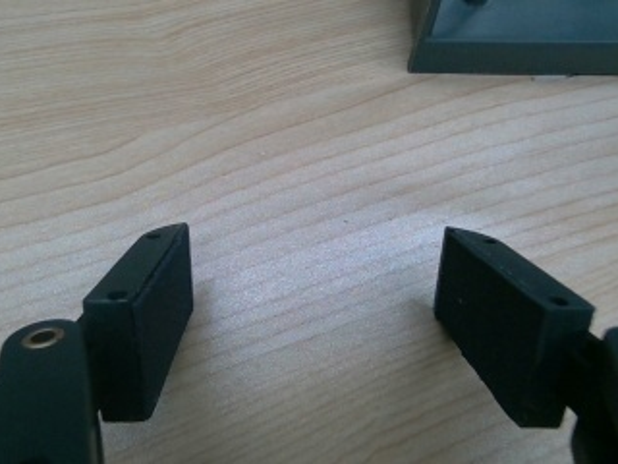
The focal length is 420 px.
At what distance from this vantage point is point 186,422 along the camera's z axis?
0.096m

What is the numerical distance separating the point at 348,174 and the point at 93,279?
3.18 inches

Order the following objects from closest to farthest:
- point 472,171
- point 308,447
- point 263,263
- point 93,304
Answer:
1. point 93,304
2. point 308,447
3. point 263,263
4. point 472,171

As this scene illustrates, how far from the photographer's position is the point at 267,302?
0.111 metres

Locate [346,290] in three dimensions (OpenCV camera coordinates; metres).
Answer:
(0.010, 0.016, 0.115)

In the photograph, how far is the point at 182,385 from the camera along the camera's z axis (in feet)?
0.326

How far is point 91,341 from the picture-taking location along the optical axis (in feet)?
0.210

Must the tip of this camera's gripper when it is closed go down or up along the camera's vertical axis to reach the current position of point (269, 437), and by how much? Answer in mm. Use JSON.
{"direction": "down", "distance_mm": 40}

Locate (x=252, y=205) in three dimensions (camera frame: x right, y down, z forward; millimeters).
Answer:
(-17, -8, 125)

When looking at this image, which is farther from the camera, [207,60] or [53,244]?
[207,60]

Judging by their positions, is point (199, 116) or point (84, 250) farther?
point (199, 116)

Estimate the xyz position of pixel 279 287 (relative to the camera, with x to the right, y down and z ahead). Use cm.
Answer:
(-0.8, 1.5, 11.3)

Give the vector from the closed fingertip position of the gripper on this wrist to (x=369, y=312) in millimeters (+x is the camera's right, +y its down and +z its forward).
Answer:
(16, 14, -2)

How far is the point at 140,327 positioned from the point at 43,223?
7.4cm

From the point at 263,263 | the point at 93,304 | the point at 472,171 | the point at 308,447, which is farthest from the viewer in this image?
the point at 472,171

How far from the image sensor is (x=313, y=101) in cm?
14.7

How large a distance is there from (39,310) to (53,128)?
0.064 meters

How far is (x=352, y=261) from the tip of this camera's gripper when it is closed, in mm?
13

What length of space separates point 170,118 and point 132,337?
0.094 m

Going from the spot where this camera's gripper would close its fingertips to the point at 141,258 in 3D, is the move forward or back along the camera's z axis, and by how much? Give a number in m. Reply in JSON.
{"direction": "back", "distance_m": 0.038}

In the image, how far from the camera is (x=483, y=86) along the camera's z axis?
0.155m

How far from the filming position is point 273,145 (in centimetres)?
13.6

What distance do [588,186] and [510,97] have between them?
0.040 m

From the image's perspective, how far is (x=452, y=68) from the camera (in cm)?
15.5

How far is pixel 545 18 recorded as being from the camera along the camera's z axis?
0.149 m

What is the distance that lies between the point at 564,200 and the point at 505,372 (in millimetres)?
82
